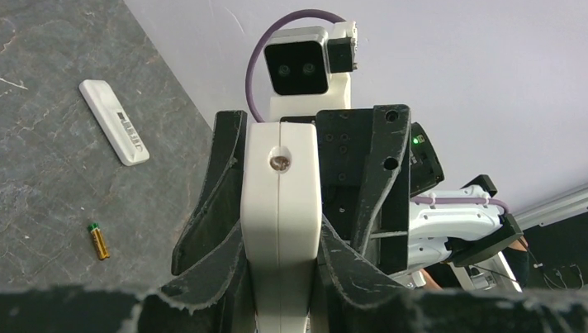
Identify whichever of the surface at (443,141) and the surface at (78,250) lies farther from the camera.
That's the surface at (443,141).

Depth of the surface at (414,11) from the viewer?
Depth: 671 mm.

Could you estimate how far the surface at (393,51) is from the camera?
700 mm or so.

